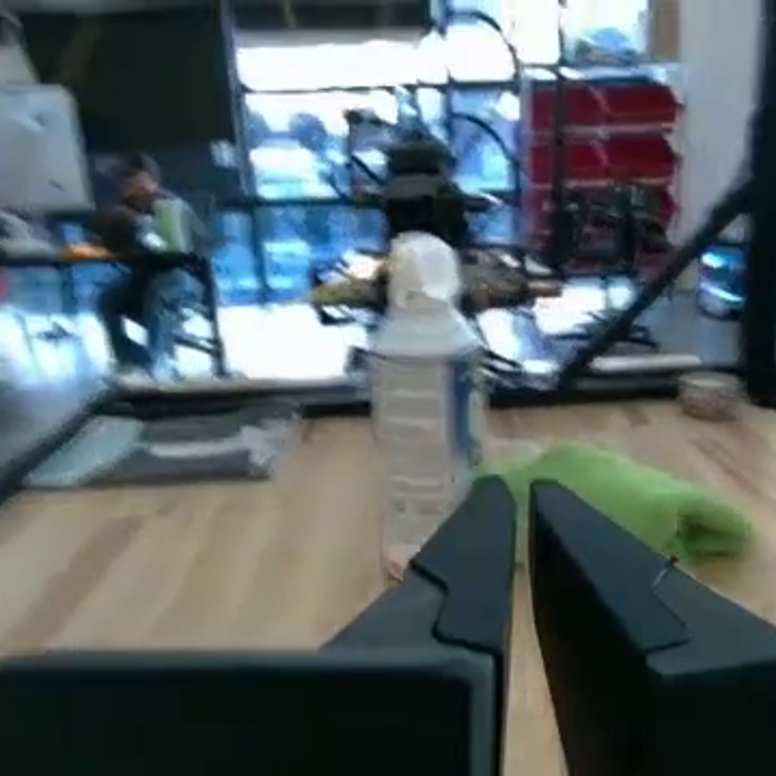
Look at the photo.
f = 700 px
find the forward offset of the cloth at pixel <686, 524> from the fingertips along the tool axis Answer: 11.6in
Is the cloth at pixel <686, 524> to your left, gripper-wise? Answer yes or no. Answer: no
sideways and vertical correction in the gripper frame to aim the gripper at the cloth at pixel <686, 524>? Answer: right: 5.3in / down: 6.9in
